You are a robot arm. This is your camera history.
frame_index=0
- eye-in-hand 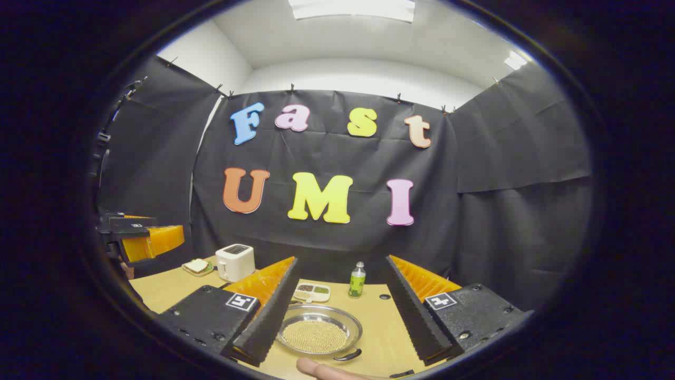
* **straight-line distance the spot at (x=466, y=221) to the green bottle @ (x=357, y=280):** 76.2 cm.
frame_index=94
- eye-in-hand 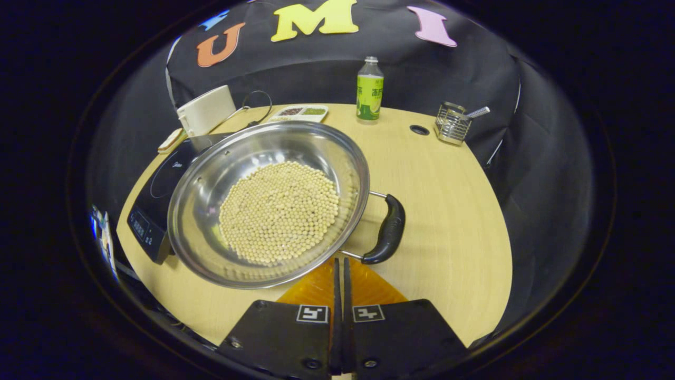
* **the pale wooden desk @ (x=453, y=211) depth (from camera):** 21.9 cm.
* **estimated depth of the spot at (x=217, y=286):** 15.2 cm.
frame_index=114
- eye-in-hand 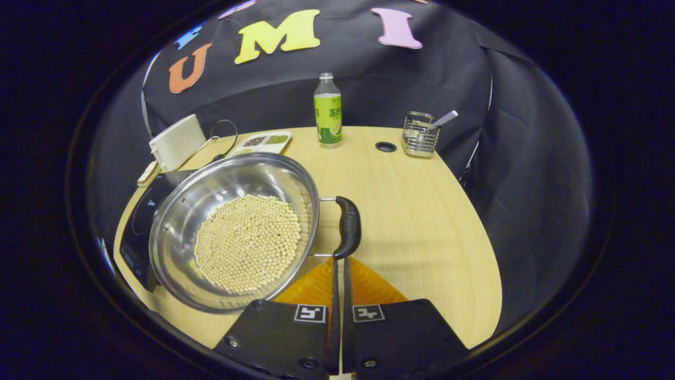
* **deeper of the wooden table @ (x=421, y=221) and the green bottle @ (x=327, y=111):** The green bottle.
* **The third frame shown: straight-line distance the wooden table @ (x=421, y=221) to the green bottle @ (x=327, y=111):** 31.1 cm.
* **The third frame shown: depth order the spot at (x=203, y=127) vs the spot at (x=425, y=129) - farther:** The spot at (x=203, y=127).
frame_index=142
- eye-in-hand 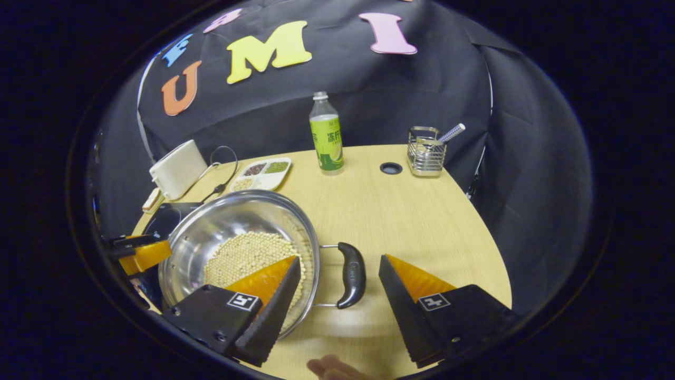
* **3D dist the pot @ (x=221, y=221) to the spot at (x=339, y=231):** 21.3 cm.
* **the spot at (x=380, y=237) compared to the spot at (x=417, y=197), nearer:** The spot at (x=380, y=237).
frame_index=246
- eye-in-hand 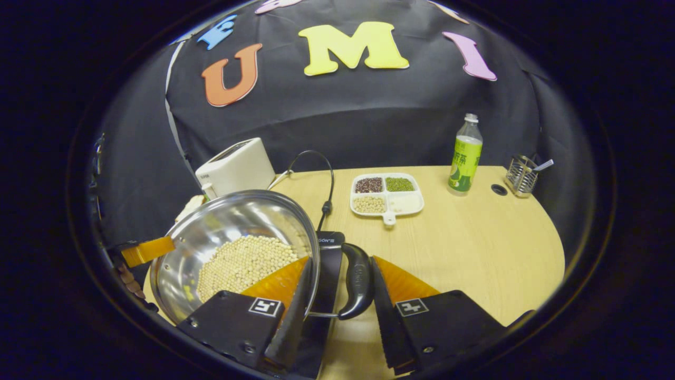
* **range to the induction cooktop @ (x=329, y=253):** 20.9 cm.
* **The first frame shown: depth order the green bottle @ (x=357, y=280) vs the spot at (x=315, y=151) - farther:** The spot at (x=315, y=151).
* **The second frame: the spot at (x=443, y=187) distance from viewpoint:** 25.1 cm.
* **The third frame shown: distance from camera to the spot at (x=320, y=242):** 21.7 cm.
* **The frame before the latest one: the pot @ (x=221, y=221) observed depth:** 24.9 cm.
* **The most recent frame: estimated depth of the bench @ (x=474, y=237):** 22.9 cm.
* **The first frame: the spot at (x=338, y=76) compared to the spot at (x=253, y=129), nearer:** The spot at (x=253, y=129).
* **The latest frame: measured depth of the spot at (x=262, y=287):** 8.7 cm.
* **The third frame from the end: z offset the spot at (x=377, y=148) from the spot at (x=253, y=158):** 15.3 cm.
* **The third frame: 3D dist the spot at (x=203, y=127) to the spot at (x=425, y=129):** 91.7 cm.
